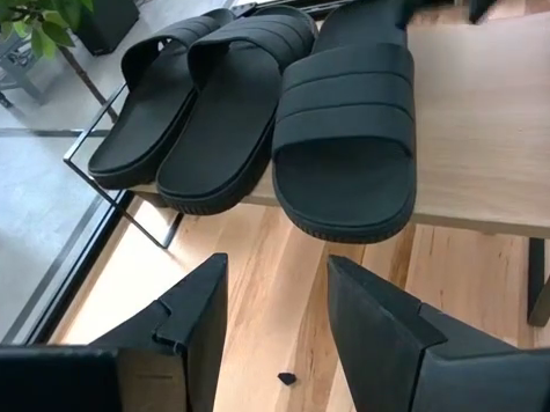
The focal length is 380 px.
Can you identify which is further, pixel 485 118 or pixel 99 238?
pixel 99 238

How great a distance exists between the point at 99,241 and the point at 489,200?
0.485 metres

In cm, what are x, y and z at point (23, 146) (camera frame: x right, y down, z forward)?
(-186.0, -44.1, 263.4)

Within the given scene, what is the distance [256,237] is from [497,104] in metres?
0.279

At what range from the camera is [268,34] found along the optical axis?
29.9 centimetres

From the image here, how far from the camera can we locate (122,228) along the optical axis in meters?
0.539

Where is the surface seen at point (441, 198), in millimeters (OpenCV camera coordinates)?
(101, -5, 235)

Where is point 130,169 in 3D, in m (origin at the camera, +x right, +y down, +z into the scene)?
(-0.119, -0.030, 0.299)

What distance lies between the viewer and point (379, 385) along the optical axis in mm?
75

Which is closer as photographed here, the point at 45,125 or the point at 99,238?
the point at 99,238

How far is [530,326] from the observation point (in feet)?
1.021

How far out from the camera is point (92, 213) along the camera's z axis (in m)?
1.916

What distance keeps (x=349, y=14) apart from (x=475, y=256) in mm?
245

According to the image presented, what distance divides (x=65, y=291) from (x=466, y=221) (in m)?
0.482

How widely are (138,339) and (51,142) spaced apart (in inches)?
116.08

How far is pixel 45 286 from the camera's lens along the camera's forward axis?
5.612 ft

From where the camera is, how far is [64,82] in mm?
3067

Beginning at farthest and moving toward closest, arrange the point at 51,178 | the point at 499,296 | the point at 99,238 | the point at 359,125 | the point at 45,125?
1. the point at 45,125
2. the point at 51,178
3. the point at 99,238
4. the point at 499,296
5. the point at 359,125

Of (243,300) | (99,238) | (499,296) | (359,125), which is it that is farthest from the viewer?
(99,238)

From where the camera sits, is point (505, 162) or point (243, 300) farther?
point (243, 300)

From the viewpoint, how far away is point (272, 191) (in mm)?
266

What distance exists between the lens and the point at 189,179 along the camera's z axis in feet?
0.911

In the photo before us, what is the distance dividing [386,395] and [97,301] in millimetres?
483
